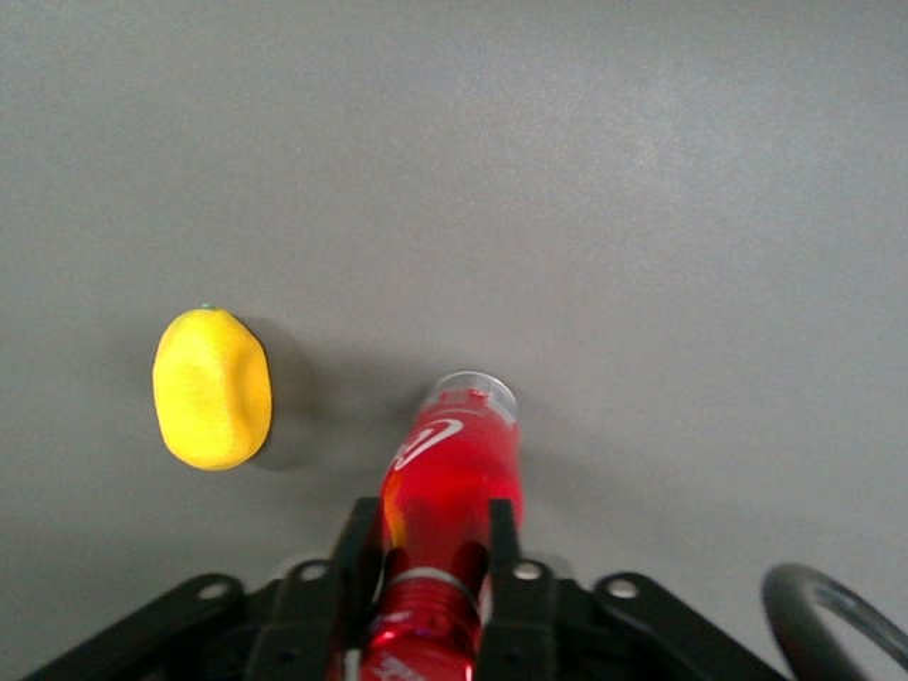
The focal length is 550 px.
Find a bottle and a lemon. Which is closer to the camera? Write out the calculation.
Bottle: at (456, 461), depth ~ 16.4 cm
Lemon: at (209, 375), depth ~ 24.2 cm
Comparison: 16.4 < 24.2
Closer: bottle
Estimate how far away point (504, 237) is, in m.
0.275
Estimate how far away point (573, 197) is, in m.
0.272
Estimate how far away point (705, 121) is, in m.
0.265
